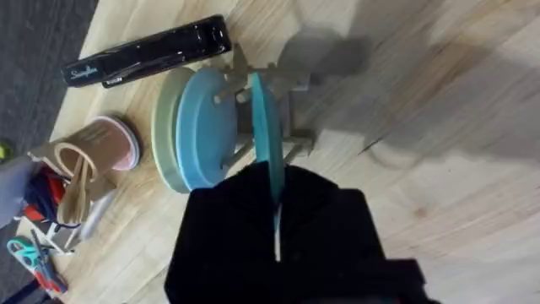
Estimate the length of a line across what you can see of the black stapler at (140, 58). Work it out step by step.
Real size ≈ 18.0 cm
Edge pixels: (65, 82), (227, 31)
Apparent size = sqrt((227 - 65)^2 + (82 - 31)^2) = 170 px
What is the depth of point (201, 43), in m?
0.289
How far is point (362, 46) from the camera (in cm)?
26.4
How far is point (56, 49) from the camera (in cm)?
177.6
